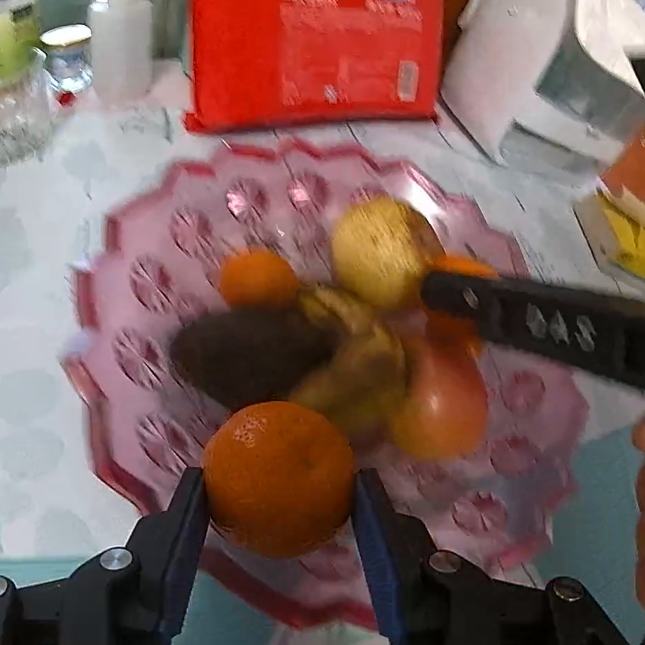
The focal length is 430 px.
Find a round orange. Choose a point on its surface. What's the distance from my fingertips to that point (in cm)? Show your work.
Where the fingertips would meet: pixel (273, 484), depth ≈ 13.1 cm
Round orange: pixel (281, 479), depth ≈ 10.5 cm
Ahead = object depth - fingertip depth = 10.5 - 13.1 = -2.6 cm
Right of the fingertips ≈ 0.2 cm
Down from the fingertips ≈ -0.8 cm
Distance = √(ahead² + right² + down²) = √((-2.6)² + 0.2² + (-0.8)²) = 2.7 cm
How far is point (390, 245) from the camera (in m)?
0.215
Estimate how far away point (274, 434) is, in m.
0.111
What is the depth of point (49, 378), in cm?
22.1
